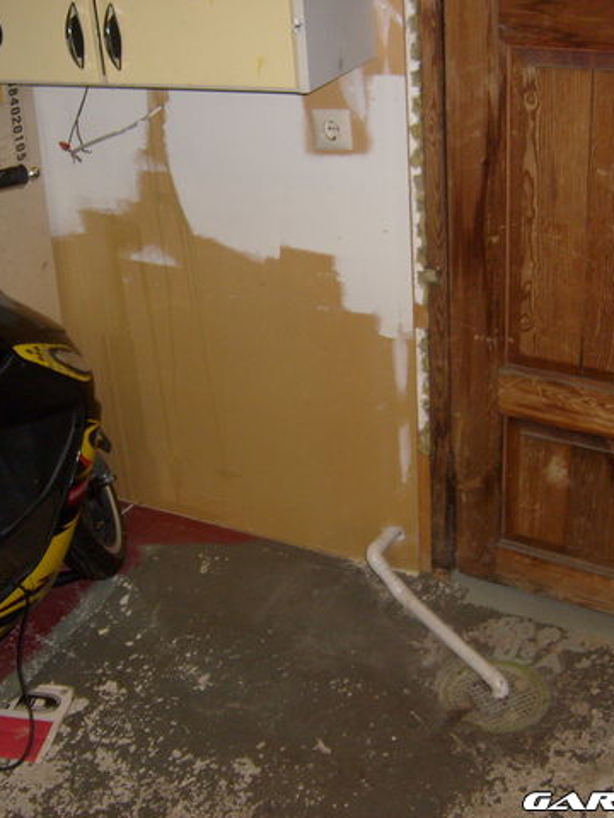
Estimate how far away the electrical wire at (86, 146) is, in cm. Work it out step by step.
Edge pixels: (67, 155), (163, 100)
Physical size ≈ 24.3 cm
Size in the image = √((163 - 67)² + (155 - 100)²) = 111 px
Focal length ≈ 1100 px
Distance from the camera = focal length × physical size / size in the image = 1100 × 24.3 / 111 = 240.8 cm
